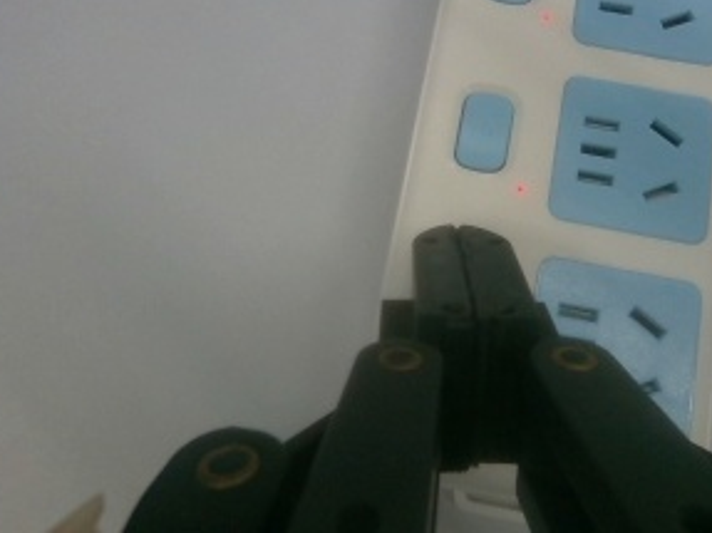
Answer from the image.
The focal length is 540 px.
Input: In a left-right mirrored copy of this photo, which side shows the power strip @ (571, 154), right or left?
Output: left
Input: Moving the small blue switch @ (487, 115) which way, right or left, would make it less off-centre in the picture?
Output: left
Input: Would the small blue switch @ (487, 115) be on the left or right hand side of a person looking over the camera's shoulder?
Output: right
